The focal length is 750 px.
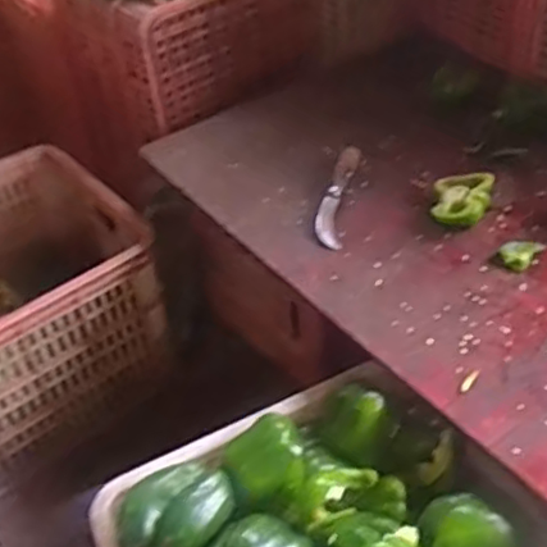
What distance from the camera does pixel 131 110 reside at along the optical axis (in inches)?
54.34

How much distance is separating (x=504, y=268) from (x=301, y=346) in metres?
0.354

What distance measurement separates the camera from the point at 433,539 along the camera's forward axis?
65.8cm

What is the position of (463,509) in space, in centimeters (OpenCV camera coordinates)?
(16.7, 20.8, 66.7)

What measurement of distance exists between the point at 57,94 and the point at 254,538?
49.15 inches

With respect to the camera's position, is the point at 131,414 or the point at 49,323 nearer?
the point at 49,323

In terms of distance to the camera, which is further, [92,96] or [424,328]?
[92,96]

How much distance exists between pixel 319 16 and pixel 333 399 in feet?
2.840

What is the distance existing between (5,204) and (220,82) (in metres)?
0.484

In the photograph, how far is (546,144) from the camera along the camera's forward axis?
1047 millimetres

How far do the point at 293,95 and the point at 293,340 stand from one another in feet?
1.274

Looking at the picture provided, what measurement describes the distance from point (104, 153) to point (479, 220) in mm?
1035

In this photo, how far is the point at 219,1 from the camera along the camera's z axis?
4.183 ft

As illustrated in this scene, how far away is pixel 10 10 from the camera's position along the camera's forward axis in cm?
166.8

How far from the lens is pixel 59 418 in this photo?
1.185 meters

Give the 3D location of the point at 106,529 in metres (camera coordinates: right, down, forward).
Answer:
(-0.154, 0.237, 0.718)

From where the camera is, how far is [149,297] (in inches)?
45.02

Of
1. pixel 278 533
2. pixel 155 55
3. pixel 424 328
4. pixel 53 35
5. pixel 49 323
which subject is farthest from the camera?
pixel 53 35

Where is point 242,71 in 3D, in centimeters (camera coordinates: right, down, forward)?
(-5.7, -37.8, 139.1)

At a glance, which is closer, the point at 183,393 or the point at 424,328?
the point at 424,328

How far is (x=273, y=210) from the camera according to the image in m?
0.988

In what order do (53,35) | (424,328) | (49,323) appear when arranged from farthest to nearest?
(53,35)
(49,323)
(424,328)

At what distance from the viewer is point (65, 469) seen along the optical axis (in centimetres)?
124.0
